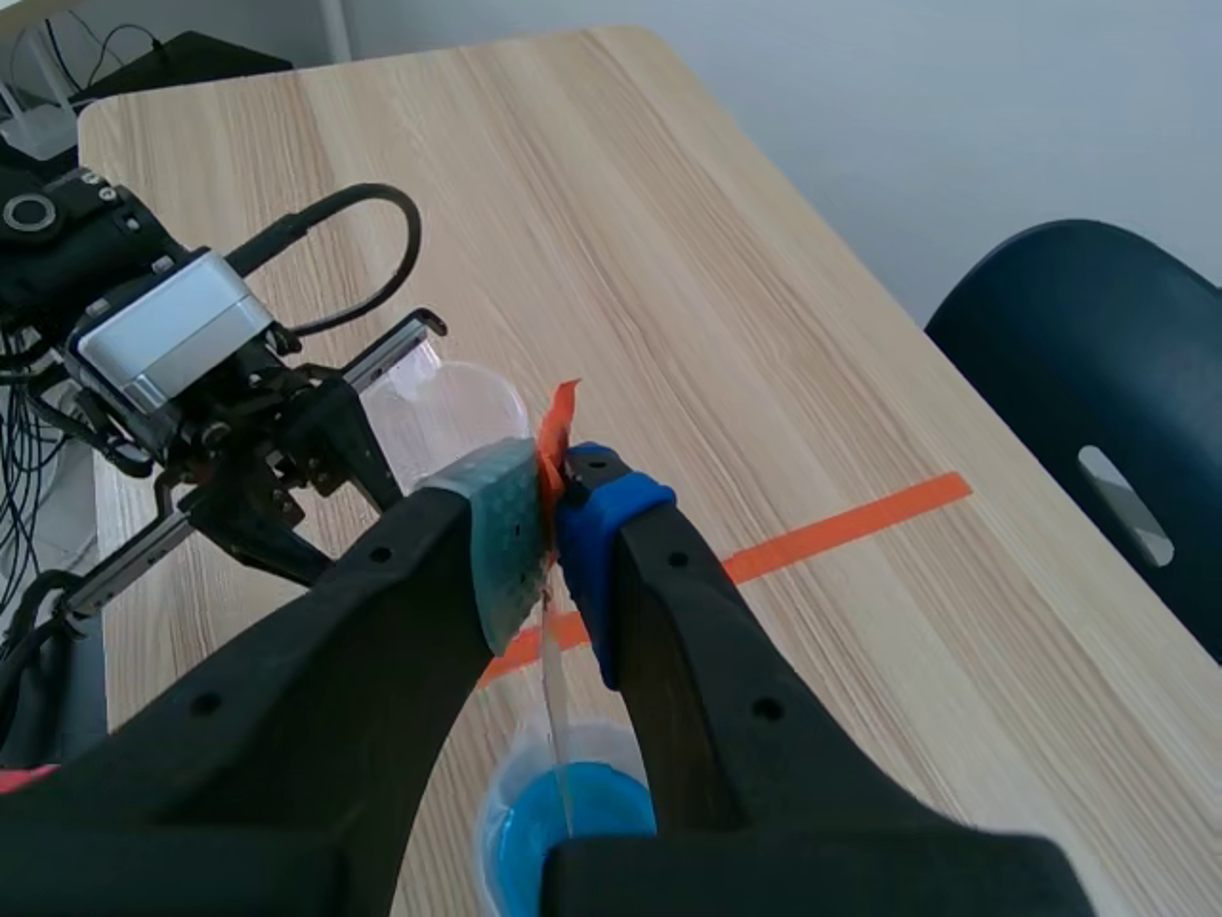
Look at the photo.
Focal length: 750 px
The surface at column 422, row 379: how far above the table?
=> 0.078 meters
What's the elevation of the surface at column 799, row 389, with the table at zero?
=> 0.000 meters
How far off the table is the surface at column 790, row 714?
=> 0.355 meters
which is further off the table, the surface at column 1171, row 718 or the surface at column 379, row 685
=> The surface at column 379, row 685
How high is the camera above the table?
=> 0.421 meters
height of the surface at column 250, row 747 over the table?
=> 0.356 meters
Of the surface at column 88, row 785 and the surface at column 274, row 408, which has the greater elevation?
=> The surface at column 88, row 785
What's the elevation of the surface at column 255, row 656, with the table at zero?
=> 0.351 meters
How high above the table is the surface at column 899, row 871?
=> 0.372 meters
